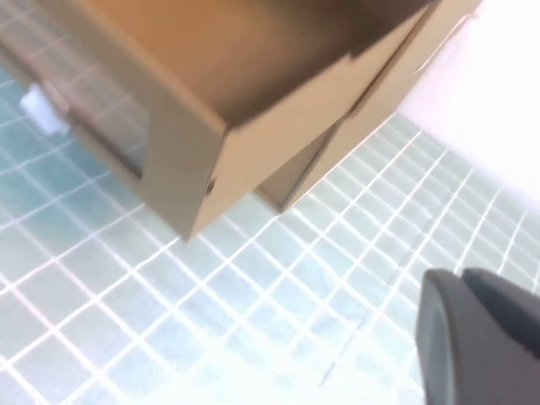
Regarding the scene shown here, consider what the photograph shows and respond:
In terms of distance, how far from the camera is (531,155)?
742 mm

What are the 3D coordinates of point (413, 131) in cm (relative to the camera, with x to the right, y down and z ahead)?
(24.1, -12.2, 81.9)

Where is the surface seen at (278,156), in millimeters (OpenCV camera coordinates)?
(11, -37, 366)

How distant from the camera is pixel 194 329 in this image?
17.26 inches

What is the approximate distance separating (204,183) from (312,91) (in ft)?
0.277

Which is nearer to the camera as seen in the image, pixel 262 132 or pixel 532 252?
pixel 262 132

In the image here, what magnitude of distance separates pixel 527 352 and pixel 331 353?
42.7cm

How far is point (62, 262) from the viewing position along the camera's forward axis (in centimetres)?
42.6

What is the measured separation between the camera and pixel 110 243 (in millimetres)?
457

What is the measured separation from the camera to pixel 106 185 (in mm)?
495

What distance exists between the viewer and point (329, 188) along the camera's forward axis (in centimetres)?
64.3

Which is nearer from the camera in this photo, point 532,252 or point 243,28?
point 243,28

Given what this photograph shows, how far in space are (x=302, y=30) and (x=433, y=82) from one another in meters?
0.287

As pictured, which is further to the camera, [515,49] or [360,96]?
[515,49]

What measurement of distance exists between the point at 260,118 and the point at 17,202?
0.930ft

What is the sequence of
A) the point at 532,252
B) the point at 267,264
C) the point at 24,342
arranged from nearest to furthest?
the point at 24,342 < the point at 267,264 < the point at 532,252

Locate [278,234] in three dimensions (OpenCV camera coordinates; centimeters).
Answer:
(1.7, 2.9, 55.5)

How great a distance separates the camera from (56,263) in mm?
423

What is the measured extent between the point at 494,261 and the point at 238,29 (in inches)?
17.95

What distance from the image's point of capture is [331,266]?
0.558m

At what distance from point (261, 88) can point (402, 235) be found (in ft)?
0.913

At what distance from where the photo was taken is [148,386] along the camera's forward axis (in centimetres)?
39.2

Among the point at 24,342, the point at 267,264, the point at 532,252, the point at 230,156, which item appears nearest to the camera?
the point at 230,156
